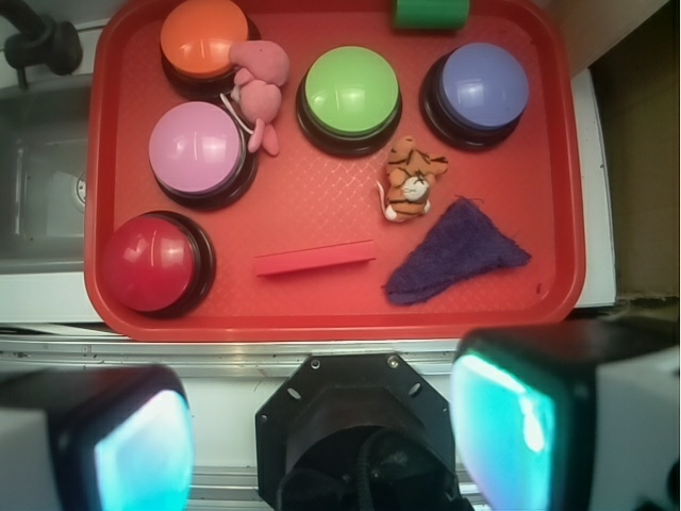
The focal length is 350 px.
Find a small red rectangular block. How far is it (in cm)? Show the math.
Pixel: (314, 258)
Edge pixels: (254, 267), (374, 249)
Size in the image = √((374 - 254)² + (267 - 249)²) = 121 px
True size ≈ 9.1 cm
Depth = focal length · true size / size in the image = 350 · 9.1 / 121 = 26.3 cm
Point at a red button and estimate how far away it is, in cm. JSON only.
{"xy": [155, 262], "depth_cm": 24.7}
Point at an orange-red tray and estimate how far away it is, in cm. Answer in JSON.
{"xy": [552, 160], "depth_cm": 29.8}
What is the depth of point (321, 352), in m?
0.272
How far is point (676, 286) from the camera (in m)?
0.262
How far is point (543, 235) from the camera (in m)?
0.296
